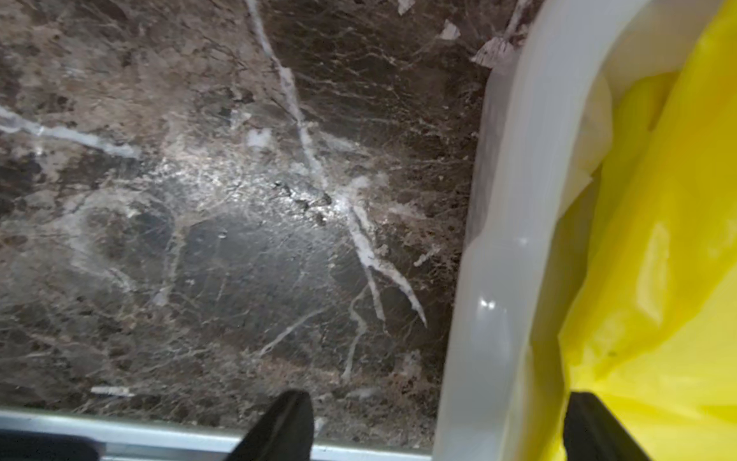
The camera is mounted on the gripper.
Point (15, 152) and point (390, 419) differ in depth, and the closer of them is point (15, 152).
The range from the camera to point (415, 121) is 17.5 cm.
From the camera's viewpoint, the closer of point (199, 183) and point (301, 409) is point (301, 409).
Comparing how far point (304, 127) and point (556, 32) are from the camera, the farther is point (304, 127).
